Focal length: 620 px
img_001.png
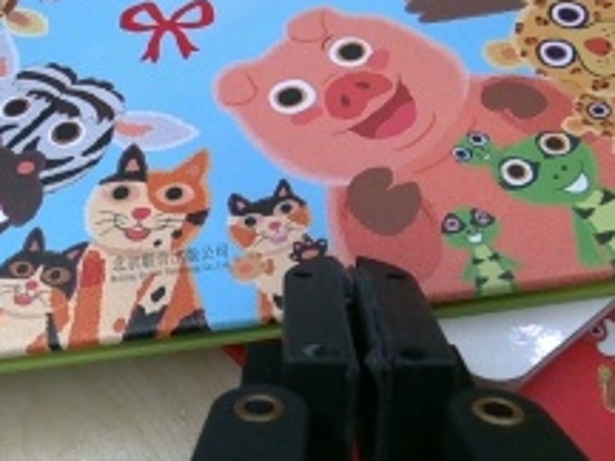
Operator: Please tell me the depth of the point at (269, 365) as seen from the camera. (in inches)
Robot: about 3.1 inches
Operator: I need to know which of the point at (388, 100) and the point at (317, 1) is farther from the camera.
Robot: the point at (317, 1)
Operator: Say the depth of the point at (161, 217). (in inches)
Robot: about 4.2 inches
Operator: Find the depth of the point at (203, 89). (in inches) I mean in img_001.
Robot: about 5.1 inches
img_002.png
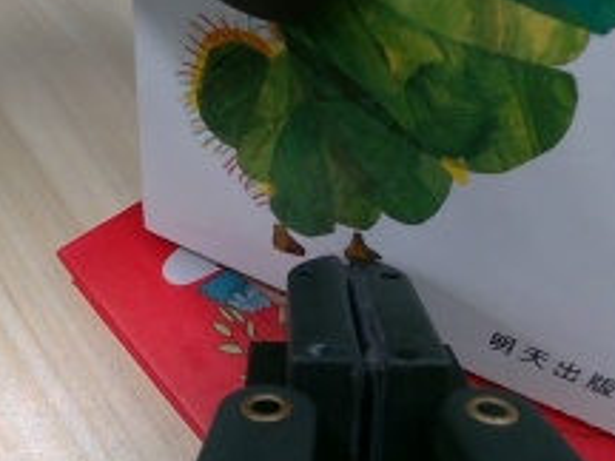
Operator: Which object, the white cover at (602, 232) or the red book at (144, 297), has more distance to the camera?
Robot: the red book
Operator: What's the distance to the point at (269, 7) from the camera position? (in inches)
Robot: about 3.0 inches
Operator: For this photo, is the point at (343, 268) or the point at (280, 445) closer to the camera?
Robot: the point at (280, 445)
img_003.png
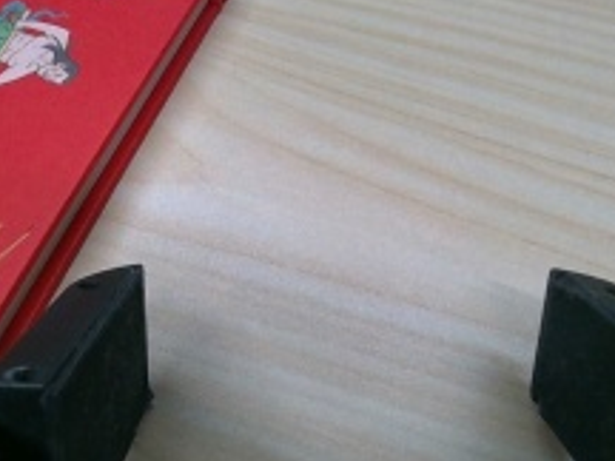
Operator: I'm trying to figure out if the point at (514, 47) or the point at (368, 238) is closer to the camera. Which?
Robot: the point at (368, 238)
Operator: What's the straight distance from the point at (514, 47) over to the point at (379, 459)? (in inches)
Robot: about 4.1 inches
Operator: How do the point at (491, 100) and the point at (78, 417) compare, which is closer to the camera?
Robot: the point at (78, 417)
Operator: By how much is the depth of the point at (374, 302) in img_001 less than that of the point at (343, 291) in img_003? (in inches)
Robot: 1.4 inches
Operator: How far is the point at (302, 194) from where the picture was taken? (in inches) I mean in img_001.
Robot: about 4.2 inches
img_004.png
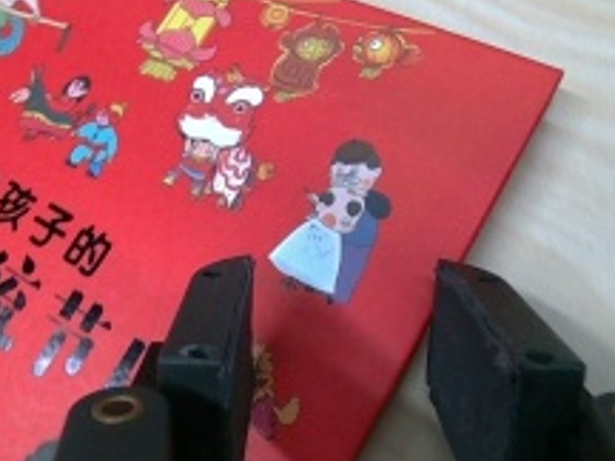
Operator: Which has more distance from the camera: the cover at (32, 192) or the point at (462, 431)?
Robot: the cover at (32, 192)
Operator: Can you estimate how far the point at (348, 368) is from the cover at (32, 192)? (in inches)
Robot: about 3.0 inches
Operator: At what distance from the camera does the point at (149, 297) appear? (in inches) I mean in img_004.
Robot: about 4.3 inches
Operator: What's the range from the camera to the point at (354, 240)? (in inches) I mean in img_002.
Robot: about 3.7 inches
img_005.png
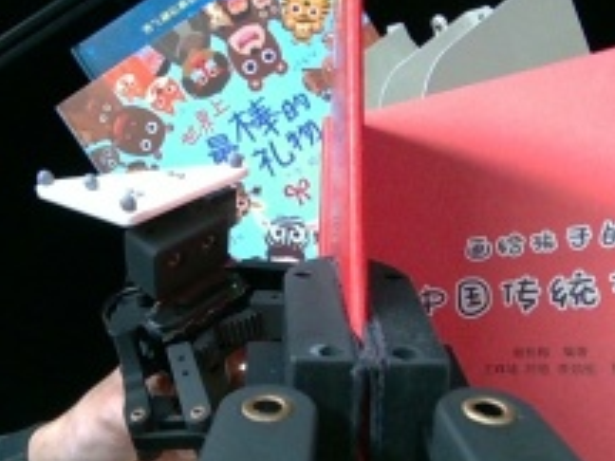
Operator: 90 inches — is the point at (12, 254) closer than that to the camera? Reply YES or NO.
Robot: YES
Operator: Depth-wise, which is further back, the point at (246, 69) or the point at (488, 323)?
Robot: the point at (246, 69)
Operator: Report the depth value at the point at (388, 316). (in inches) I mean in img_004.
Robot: about 3.8 inches
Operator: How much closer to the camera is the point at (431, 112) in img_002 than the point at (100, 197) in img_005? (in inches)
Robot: 6.5 inches
